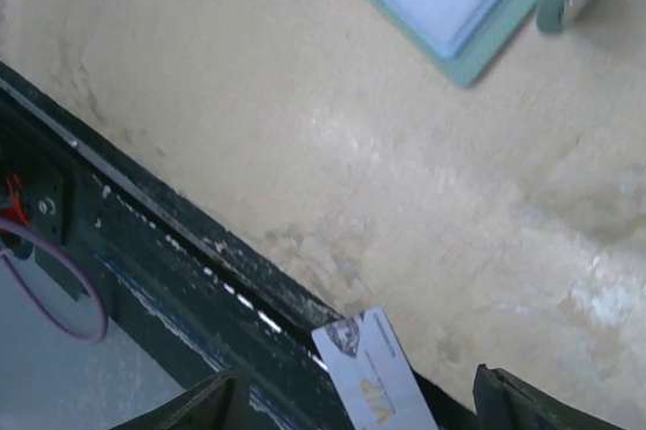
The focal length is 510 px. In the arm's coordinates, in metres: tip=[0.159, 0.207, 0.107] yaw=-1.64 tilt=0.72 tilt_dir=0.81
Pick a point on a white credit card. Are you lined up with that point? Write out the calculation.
White credit card: at (358, 343)
Spot straight below the gripper: (491, 286)
Gap right in the picture ≈ -0.073 m
Gap up in the picture ≈ -0.048 m
Picture right, in the arm's axes = (cos(yaw), sin(yaw)) = (cos(-1.64), sin(-1.64)) = (-0.069, -0.998)
Picture up, in the arm's axes = (-sin(yaw), cos(yaw)) = (0.998, -0.069)
Move = gap right × picture right + gap up × picture up = -0.073 × (-0.069, -0.998) + (-0.048) × (0.998, -0.069) = (-0.043, 0.076) m
New position = tip + move = (0.159, 0.207) + (-0.043, 0.076) = (0.116, 0.283) m
Length of the move = √((-0.043)² + 0.076²) = 0.087 m
Lined up (within 0.02 m)? 0.087 ≥ 0.02, so no
